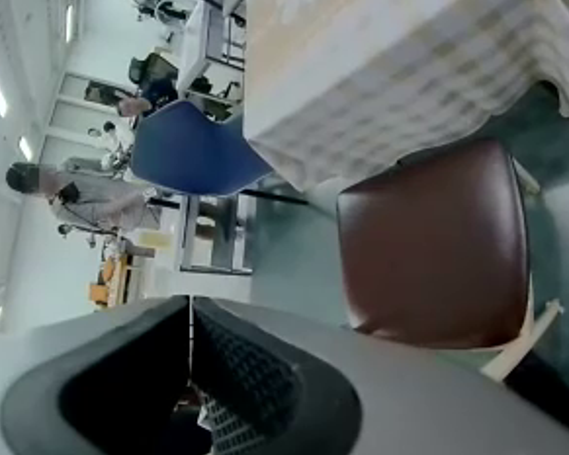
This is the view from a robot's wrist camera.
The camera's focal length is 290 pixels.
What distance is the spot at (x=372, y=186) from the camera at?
The camera is separated from the spot at (x=372, y=186) by 68.2 cm.

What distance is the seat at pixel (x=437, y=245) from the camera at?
The camera is separated from the seat at pixel (x=437, y=245) by 55.6 cm.

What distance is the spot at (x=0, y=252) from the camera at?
The camera is separated from the spot at (x=0, y=252) by 363.6 cm.

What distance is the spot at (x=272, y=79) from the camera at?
The camera is separated from the spot at (x=272, y=79) by 59.9 cm.

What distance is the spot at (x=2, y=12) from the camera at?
The camera is separated from the spot at (x=2, y=12) by 170.2 cm.

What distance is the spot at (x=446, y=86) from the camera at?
The camera is separated from the spot at (x=446, y=86) by 46.0 cm.

